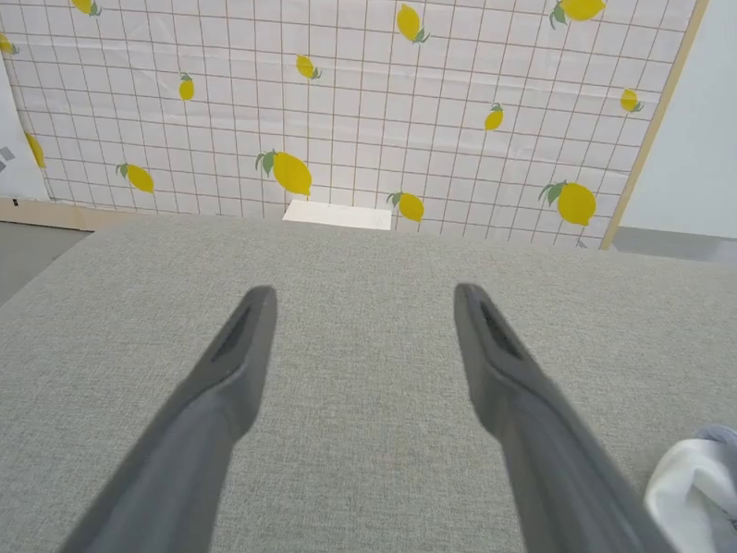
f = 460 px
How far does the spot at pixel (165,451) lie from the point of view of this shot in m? 0.066 metres.
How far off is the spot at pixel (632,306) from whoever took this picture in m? 0.367 metres.
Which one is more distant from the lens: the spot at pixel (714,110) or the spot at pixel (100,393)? The spot at pixel (714,110).
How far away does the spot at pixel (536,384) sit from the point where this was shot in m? 0.078 metres.
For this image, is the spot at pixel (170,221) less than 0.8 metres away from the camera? Yes.
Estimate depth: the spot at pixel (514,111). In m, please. 0.844 metres.
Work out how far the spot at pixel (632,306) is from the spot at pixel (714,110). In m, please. 0.923 metres.
